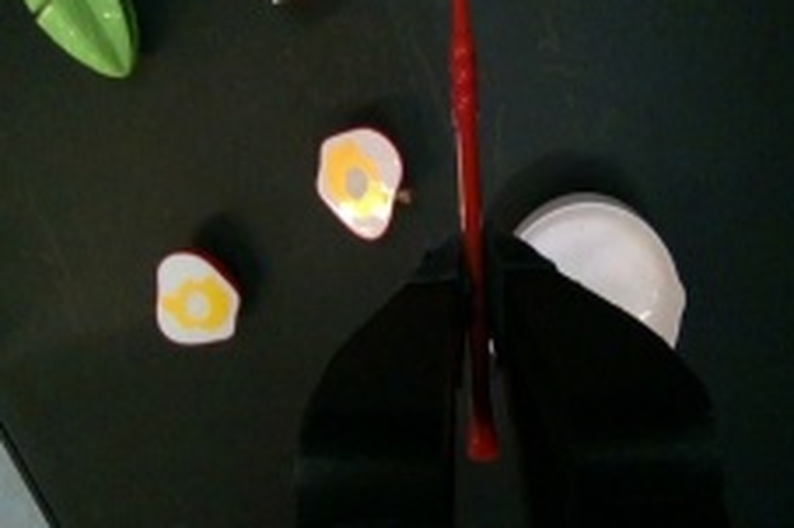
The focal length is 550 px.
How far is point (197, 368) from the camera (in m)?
0.398
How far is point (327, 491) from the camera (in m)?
0.071
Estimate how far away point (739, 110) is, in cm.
33.2
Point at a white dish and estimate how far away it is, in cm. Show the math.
Position in the image: (599, 243)
Edge pixels: (544, 208), (684, 301)
Apparent span = sqrt((684 - 544)^2 + (301 - 208)^2) = 168 px
Physical span ≈ 9.8 cm
Distance from the camera = focal length * physical span / apparent span = 550 * 9.8 / 168 = 32.1 cm
